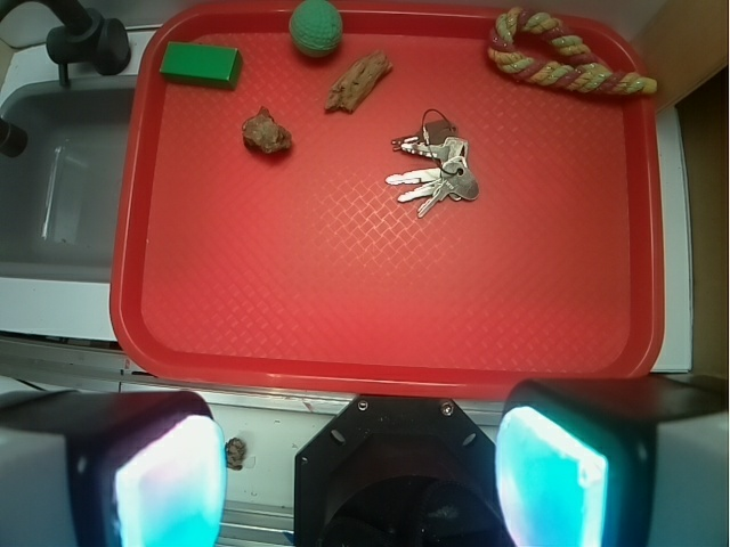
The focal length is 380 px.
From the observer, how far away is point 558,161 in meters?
0.281

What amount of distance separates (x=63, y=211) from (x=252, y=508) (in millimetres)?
287

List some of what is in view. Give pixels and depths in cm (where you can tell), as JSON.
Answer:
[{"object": "rope toy", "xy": [565, 57]}, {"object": "green ball", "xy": [315, 25], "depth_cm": 26.9}, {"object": "green block", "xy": [201, 64], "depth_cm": 29.2}, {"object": "wood chunk", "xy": [356, 79], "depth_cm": 28.1}, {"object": "silver keys", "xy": [437, 173], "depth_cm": 28.1}, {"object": "red tray", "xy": [342, 308], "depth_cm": 27.8}]

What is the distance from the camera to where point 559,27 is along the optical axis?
0.869ft

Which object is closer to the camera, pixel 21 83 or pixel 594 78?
pixel 594 78

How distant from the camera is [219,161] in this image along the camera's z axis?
296mm

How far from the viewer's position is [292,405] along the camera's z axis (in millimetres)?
277

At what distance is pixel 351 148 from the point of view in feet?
0.954

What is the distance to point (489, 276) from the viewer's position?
0.275m

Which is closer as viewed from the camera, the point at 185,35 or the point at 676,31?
the point at 676,31

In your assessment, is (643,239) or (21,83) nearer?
(643,239)

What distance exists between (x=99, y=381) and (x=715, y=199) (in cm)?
49.9

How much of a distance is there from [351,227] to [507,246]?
116mm

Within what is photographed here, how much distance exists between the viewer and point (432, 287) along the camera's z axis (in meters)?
0.277

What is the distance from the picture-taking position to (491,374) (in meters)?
0.264

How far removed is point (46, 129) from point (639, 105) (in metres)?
0.497

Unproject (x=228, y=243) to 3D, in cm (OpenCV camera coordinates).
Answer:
(-9.1, -2.8, 28.9)

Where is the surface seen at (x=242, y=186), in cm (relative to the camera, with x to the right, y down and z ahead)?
(-8.2, -7.3, 29.3)
